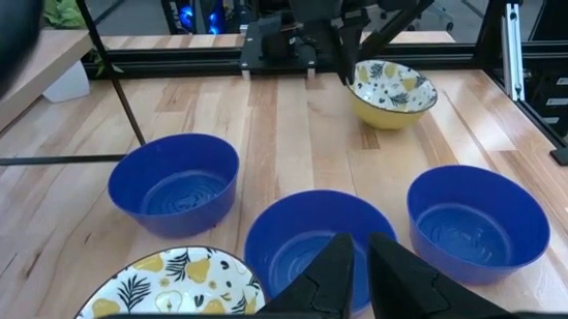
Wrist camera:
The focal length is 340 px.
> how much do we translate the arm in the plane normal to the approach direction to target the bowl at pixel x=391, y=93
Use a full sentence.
In the wrist camera view, aligning the jaws with the bowl at pixel x=391, y=93 takes a move of 0.078 meters right and 0.020 meters up.
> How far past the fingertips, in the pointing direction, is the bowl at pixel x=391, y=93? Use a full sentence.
The gripper's remaining advance to be level with the bowl at pixel x=391, y=93 is 0.424 meters.
